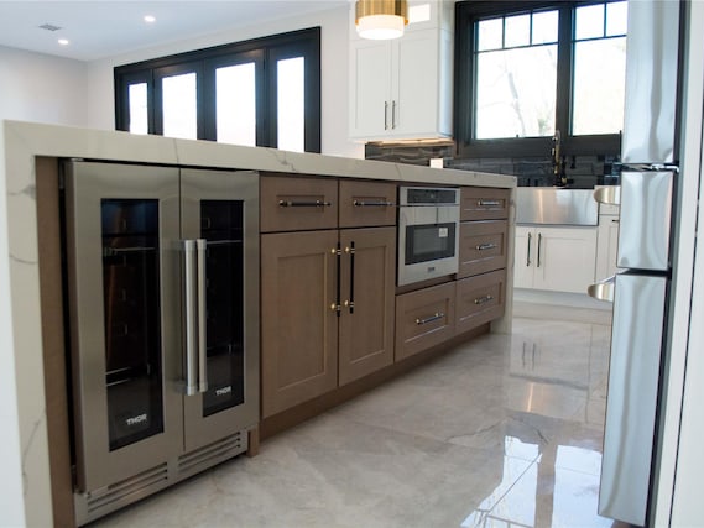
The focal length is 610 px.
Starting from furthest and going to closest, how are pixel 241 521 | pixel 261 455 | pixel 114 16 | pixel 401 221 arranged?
pixel 114 16
pixel 401 221
pixel 261 455
pixel 241 521

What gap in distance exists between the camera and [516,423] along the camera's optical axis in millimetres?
2283

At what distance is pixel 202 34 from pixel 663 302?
675 centimetres

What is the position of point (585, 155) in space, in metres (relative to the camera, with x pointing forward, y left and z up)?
(5.08, -1.91, 0.89)

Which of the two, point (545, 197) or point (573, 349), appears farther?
point (545, 197)

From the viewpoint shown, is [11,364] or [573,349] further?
[573,349]

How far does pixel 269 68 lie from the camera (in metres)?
6.61

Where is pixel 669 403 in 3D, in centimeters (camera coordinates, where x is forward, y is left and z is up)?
(103, -53, -23)

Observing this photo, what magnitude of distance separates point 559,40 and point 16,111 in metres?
6.40

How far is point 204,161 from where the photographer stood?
1.66 meters

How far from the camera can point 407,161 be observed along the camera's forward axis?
5.99m

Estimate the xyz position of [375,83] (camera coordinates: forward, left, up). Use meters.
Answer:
(5.65, -0.21, 1.66)

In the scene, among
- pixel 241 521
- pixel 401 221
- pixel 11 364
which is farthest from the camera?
pixel 401 221

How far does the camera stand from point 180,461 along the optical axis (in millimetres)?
1687

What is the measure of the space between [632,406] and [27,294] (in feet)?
4.48

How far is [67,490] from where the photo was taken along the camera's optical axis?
1409mm

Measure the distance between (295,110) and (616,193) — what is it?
537 centimetres

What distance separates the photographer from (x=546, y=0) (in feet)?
17.1

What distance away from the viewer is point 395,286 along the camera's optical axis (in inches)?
105

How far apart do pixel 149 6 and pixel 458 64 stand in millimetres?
3061

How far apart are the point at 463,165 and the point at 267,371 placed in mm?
4169

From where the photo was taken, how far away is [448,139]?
18.8 feet

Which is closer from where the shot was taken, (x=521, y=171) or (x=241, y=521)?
(x=241, y=521)
